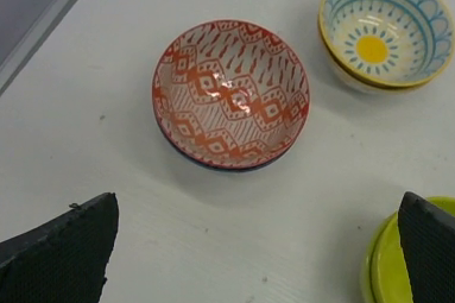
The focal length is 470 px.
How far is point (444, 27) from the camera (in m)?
0.42
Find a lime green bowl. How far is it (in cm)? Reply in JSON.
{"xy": [393, 266], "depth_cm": 36.4}
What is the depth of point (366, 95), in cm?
45.4
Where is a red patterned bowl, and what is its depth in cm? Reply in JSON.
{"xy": [229, 82], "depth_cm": 39.8}
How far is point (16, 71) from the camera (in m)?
0.41
